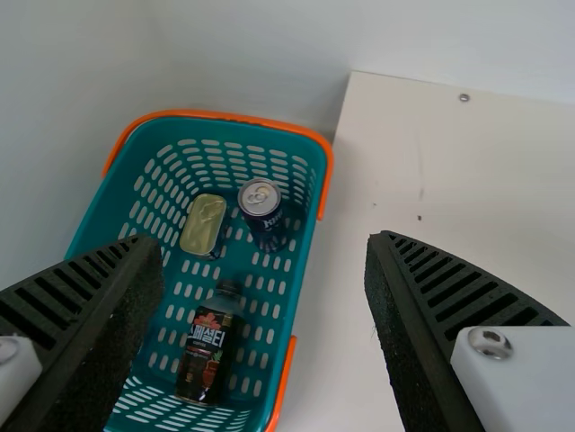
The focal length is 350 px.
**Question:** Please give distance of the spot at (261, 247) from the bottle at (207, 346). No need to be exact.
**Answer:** about 7 in

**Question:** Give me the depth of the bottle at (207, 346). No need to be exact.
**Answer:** about 18 in

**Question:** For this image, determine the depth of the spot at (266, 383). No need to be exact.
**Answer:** about 20 in

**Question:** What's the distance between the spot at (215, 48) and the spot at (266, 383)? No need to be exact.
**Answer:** about 21 in

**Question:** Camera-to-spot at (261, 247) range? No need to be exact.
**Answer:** about 22 in

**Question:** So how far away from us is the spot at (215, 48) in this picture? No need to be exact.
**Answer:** about 23 in

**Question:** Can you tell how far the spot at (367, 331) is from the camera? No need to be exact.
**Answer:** about 15 in

